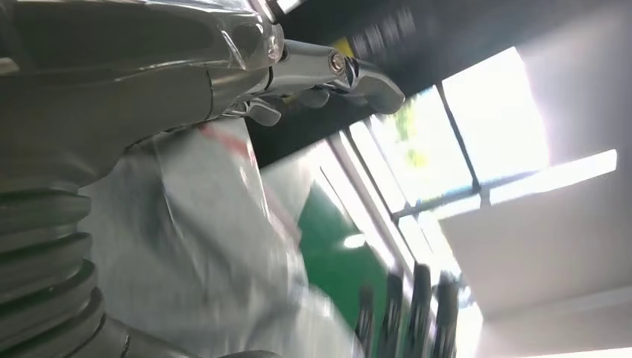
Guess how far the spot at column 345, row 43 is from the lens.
31 cm
